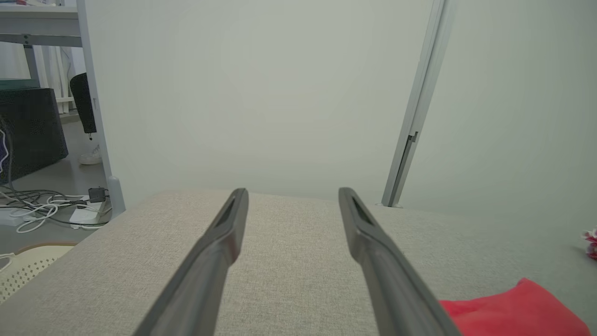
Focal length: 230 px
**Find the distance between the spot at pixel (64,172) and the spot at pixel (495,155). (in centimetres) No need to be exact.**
approx. 234 cm

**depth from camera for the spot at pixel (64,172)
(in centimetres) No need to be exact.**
approx. 149 cm

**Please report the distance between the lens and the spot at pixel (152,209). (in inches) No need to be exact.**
approx. 16 in

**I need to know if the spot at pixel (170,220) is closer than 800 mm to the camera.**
yes

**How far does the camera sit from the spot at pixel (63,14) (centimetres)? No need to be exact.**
approx. 62 cm

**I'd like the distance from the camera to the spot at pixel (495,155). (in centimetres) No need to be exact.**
approx. 74 cm

